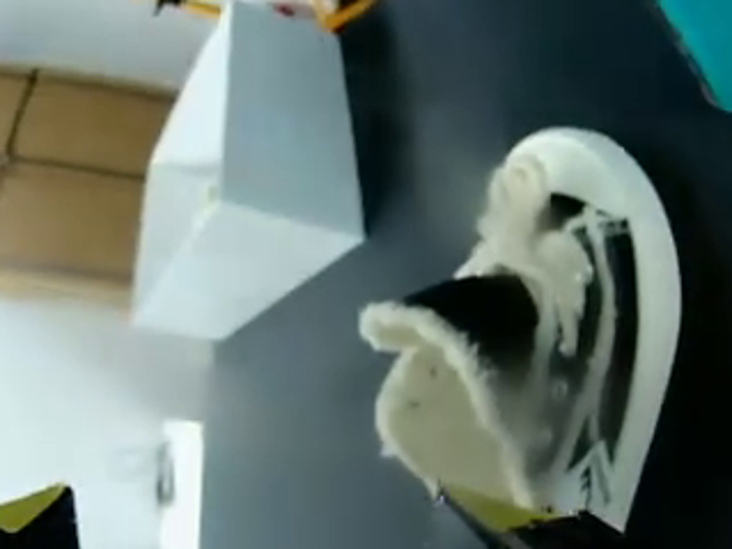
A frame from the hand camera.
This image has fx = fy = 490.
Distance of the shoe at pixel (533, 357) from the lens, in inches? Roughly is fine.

7 inches

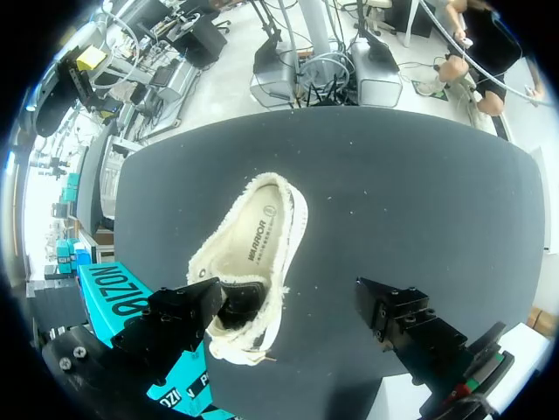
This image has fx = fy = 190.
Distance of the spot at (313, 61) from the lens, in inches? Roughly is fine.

25 inches

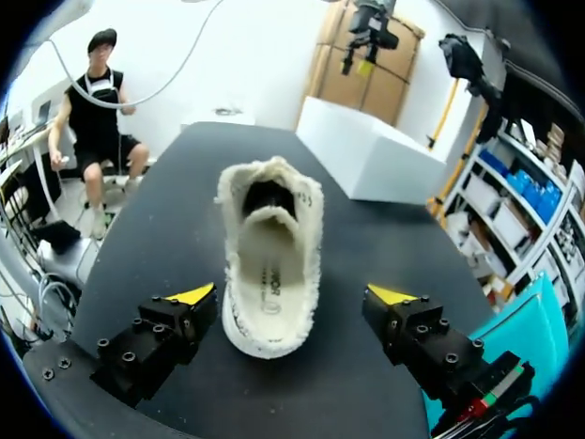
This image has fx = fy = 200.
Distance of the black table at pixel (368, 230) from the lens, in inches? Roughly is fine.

13 inches

